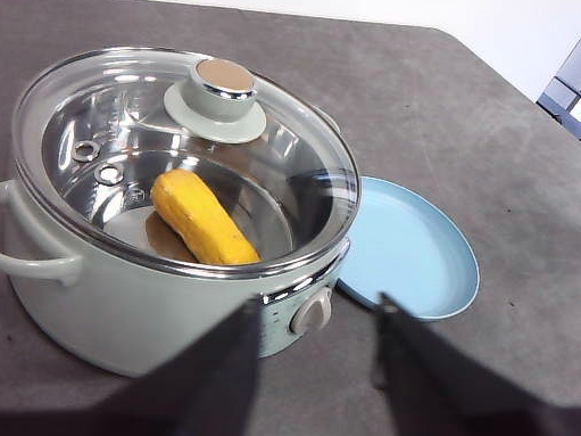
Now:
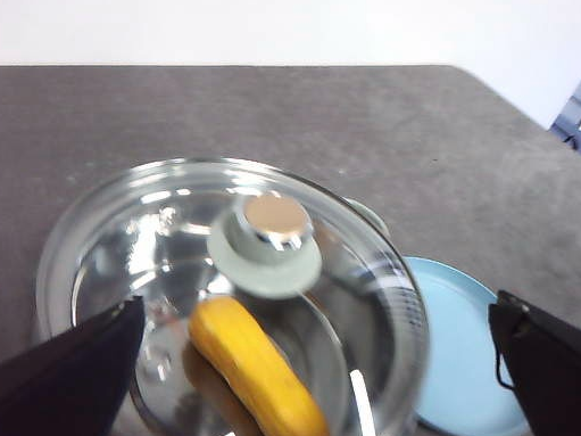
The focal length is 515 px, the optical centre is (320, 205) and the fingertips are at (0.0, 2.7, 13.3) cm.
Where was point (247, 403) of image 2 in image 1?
[199, 255]
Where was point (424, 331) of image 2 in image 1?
[356, 200]
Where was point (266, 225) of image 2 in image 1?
[215, 80]
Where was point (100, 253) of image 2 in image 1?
[72, 123]
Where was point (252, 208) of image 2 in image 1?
[204, 66]
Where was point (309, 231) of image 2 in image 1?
[256, 92]
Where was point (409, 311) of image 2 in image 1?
[347, 184]
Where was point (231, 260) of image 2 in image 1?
[185, 113]
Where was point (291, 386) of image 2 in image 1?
[238, 240]
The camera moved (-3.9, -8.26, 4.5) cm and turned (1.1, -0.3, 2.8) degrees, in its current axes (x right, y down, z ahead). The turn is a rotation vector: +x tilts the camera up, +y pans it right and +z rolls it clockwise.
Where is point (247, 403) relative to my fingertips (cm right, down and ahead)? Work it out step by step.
Match in image 1: (199, 255)
Lens distortion: small
Corrected for the turn = (199, 255) rotated by (-1.1, 0.3, -2.8) degrees = (204, 271)
Disparity in y = 271 - 403 = -132 px
Pixels from centre = 271 - 205 = 66 px
Depth = (focal length * move down - pixels from centre * move ahead) / disparity = (515 * (-8.26) - 66 * 4.5) / (-132) = (-4253.9 - 297) / (-132) = -4550.9 / (-132) = 34.5 cm
Right of the camera = (x - centre x) * depth / focal length = (247 - 320) * 34.5 / 515 = -4.9 cm
Down from the camera = (y - centre y) * depth / focal length = (403 - 205) * 34.5 / 515 = 13.3 cm
Offset = (right, down, depth) - fingertips = (-4.9, 13.3, 34.5) - (0.0, 2.7, 13.3) = (-4.9, 10.6, 21.2) cm
Between the fingers? no
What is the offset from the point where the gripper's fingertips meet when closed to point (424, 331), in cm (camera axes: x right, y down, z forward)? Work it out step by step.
Match in image 1: (356, 200)
Lens distortion: small
Corrected for the turn = (356, 200) rotated by (-1.1, 0.3, -2.8) degrees = (359, 208)
Disparity in y = 208 - 331 = -123 px
Pixels from centre = 208 - 205 = 3 px
Depth = (focal length * move down - pixels from centre * move ahead) / disparity = (515 * (-8.26) - 3 * 4.5) / (-123) = (-4253.9 - 13.5) / (-123) = -4267.4 / (-123) = 34.7 cm
Right of the camera = (x - centre x) * depth / focal length = (424 - 320) * 34.7 / 515 = 7.0 cm
Down from the camera = (y - centre y) * depth / focal length = (331 - 205) * 34.7 / 515 = 8.5 cm
Offset = (right, down, depth) - fingertips = (7.0, 8.5, 34.7) - (0.0, 2.7, 13.3) = (7.0, 5.8, 21.4) cm
Between the fingers? no
